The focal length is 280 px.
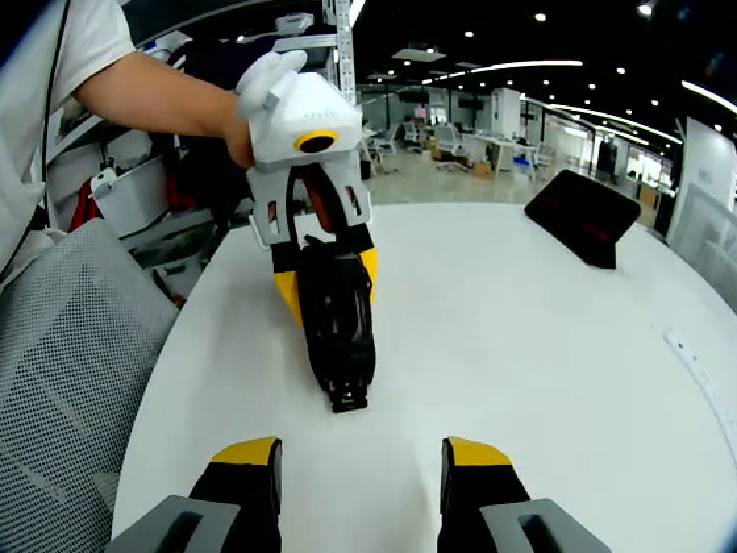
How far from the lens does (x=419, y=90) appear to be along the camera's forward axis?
4825mm

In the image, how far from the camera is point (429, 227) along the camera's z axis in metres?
0.432

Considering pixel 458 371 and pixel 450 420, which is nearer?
pixel 450 420

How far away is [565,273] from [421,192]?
2.711 m

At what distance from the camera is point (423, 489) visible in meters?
0.119

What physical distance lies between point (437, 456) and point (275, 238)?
0.624 feet

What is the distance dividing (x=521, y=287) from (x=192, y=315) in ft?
1.228

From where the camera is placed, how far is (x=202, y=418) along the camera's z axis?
15.7 centimetres

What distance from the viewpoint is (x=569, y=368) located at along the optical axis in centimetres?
17.8

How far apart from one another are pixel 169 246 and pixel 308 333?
1.657 metres

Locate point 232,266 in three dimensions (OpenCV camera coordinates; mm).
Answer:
(-194, -17, 365)

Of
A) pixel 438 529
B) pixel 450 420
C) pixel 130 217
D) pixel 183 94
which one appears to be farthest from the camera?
pixel 130 217

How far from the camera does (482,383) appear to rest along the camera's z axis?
0.586 feet

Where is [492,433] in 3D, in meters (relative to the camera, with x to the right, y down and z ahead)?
(0.080, 0.098, 0.144)

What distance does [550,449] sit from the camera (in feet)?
0.409

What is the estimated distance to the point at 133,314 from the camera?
0.725 ft

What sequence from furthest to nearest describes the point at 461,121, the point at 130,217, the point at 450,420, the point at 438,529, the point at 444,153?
the point at 461,121, the point at 444,153, the point at 130,217, the point at 450,420, the point at 438,529

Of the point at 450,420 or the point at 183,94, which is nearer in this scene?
the point at 450,420

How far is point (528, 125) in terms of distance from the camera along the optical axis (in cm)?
445.8

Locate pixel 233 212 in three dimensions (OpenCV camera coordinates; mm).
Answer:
(-508, -252, 955)

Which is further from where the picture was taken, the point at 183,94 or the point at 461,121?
the point at 461,121

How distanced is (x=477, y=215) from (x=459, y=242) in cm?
14.1

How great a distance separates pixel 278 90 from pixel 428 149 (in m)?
5.255
